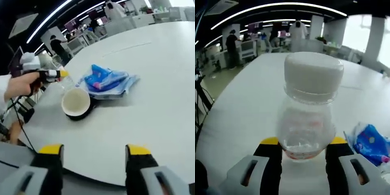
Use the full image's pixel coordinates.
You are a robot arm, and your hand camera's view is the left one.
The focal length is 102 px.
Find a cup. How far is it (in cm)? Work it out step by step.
Pixel: (75, 102)
Edge pixels: (67, 115), (86, 92)
Apparent size = sqrt((86 - 67)^2 + (115 - 92)^2) = 30 px
Actual size: about 7.8 cm
Distance from the camera = focal length * actual size / apparent size = 102 * 7.8 / 30 = 26.5 cm
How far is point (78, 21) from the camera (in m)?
2.752
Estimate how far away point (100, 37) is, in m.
2.315
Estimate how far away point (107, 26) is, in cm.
117.5
